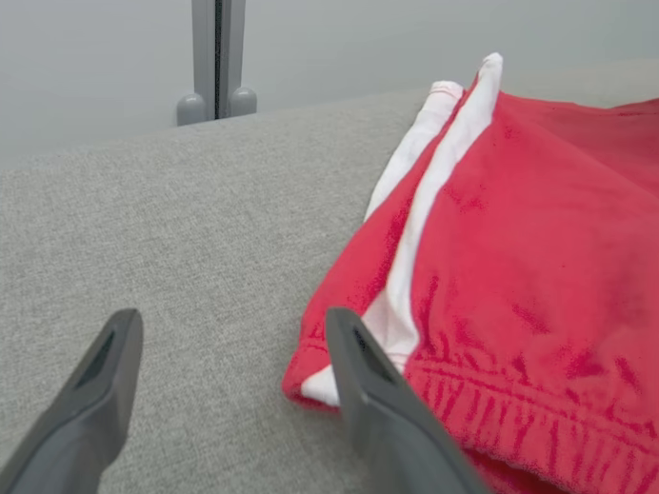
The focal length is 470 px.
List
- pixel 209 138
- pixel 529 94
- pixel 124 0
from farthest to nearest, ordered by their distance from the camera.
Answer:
pixel 124 0, pixel 529 94, pixel 209 138

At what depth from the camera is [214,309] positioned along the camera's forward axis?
169mm

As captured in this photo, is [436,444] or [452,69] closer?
[436,444]

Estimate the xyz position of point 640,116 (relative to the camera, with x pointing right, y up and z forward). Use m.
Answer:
(0.191, 0.081, 0.332)

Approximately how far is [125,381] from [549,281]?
0.478 feet

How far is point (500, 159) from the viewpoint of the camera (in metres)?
0.25

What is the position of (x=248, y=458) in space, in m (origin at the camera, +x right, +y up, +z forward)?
(-0.023, -0.061, 0.128)

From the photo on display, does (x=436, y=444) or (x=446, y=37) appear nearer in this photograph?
(x=436, y=444)

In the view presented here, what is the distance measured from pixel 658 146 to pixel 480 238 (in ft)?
0.57

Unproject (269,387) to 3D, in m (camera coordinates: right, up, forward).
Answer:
(-0.019, -0.046, 0.147)

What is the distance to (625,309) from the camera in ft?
0.54

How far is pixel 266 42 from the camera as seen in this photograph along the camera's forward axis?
2.036 feet

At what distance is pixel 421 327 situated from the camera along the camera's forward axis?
146mm

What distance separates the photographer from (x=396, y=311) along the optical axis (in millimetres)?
148

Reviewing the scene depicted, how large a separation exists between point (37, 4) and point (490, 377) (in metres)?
0.55

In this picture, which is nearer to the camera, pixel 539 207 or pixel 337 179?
pixel 539 207

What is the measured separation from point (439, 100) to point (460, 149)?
10.2cm

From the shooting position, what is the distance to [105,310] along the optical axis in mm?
161

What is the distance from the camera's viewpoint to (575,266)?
0.597 feet

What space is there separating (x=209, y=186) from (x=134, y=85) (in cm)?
40.4

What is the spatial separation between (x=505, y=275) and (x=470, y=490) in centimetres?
12.0

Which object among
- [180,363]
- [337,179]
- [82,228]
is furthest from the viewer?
[337,179]

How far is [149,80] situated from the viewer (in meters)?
0.56
